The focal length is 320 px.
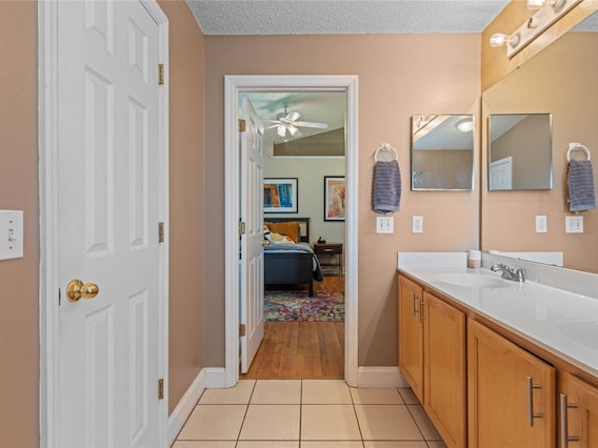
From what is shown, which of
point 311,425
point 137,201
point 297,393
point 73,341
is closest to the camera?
point 73,341

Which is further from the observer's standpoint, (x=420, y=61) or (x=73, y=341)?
(x=420, y=61)

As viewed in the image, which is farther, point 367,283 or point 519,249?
point 367,283

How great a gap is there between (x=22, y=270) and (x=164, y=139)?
3.11 ft

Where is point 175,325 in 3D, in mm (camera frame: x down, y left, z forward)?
(559, 679, 1787)

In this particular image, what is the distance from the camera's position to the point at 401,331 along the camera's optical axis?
2.13 metres

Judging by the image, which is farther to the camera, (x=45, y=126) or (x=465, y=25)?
(x=465, y=25)

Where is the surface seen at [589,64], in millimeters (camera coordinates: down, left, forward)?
(-688, -1252, 1362)

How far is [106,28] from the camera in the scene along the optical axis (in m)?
1.15

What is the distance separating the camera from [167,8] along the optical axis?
1.68 metres

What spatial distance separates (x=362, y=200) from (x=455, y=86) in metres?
1.02

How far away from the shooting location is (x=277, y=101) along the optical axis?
14.6 feet

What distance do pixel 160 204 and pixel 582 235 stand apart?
196 cm

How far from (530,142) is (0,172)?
7.42 feet

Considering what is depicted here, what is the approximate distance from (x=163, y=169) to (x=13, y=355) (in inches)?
39.3

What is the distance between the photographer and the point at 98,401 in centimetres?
112

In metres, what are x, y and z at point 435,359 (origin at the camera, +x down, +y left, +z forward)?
(0.67, -0.68, 1.59)

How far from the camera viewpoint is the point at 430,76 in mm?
2218

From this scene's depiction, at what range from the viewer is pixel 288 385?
2264mm

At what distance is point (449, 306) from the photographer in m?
1.44

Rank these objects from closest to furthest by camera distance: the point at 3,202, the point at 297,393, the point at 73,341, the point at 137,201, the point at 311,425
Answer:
the point at 3,202 → the point at 73,341 → the point at 137,201 → the point at 311,425 → the point at 297,393

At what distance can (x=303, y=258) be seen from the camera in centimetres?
483

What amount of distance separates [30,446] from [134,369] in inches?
18.8
